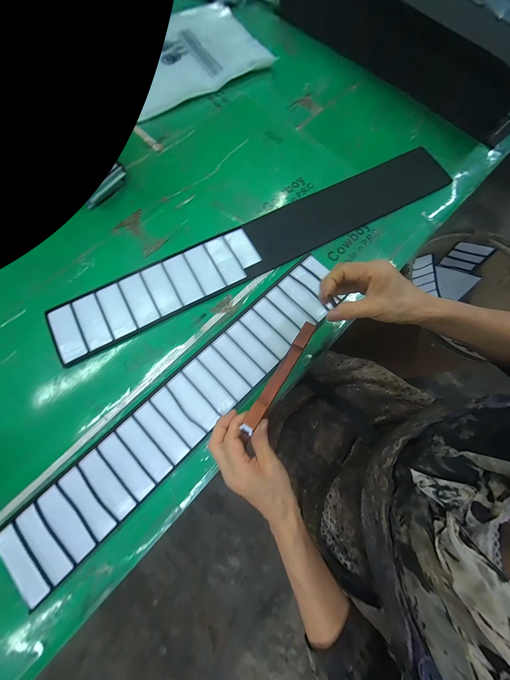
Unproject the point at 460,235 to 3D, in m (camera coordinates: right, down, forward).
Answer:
(0.594, -0.301, 0.661)

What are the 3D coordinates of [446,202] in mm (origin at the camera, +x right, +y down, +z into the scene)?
(364, -262, 437)

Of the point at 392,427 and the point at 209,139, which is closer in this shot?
the point at 392,427

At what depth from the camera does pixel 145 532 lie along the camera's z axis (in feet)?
0.905

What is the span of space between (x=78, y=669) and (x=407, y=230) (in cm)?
161.2

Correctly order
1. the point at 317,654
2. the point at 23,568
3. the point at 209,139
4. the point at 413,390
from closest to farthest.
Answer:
the point at 317,654 → the point at 23,568 → the point at 413,390 → the point at 209,139

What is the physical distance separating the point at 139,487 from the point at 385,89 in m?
0.885

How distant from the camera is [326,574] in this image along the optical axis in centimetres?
23.6

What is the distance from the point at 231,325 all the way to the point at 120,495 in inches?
10.26

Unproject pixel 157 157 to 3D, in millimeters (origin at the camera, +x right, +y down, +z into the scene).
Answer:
(-187, -350, 440)

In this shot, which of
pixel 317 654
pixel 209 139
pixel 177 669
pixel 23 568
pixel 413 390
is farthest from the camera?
pixel 177 669

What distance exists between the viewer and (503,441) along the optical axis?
17.0 cm

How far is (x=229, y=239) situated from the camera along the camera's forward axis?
1.280 feet

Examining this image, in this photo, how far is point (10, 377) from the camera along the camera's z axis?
1.071ft

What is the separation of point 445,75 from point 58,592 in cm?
103.6

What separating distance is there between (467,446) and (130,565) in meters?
0.368

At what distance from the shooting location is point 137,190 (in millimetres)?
415

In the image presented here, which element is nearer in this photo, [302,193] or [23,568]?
[23,568]

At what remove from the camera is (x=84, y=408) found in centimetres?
32.0

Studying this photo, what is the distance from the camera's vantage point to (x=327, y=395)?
1.351ft

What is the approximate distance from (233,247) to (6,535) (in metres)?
0.477

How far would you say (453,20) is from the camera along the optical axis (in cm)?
46.7

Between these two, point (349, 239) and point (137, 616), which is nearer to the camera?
point (349, 239)
